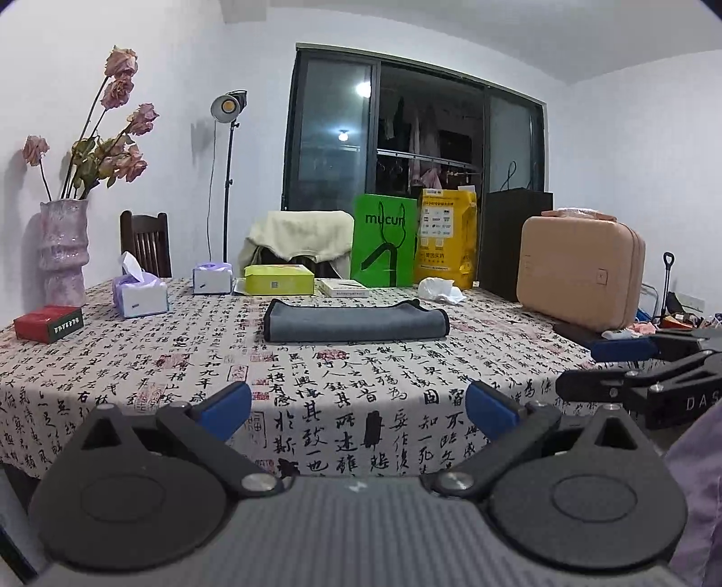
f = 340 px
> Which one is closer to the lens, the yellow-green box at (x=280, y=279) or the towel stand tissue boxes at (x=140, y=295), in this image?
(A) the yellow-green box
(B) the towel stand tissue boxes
B
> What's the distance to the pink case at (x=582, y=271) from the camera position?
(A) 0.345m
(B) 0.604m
B
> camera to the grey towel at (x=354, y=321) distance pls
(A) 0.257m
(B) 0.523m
B
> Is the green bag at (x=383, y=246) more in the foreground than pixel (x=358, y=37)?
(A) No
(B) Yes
B
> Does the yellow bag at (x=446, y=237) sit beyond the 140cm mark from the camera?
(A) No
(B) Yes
A
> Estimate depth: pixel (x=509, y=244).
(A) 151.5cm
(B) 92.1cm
B
